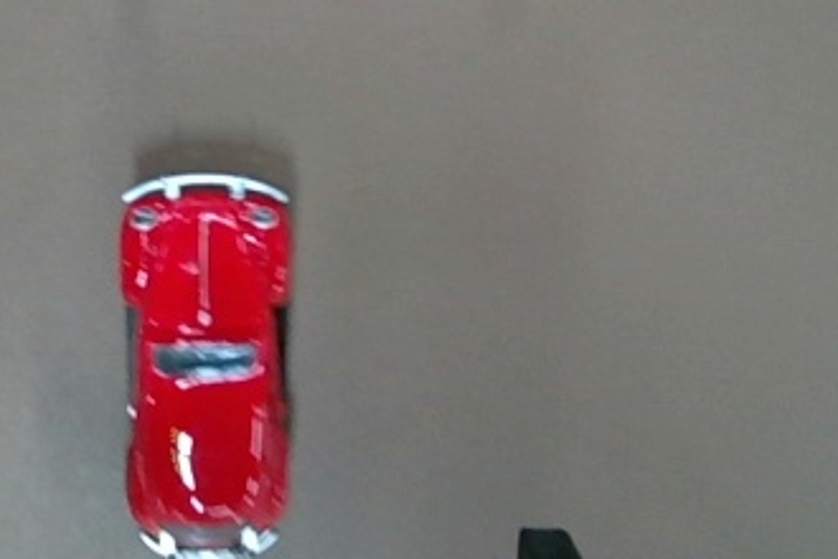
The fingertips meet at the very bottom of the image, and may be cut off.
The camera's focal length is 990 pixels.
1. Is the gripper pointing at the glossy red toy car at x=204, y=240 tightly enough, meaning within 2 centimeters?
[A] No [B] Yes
A
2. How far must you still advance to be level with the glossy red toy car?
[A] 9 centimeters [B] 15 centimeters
A
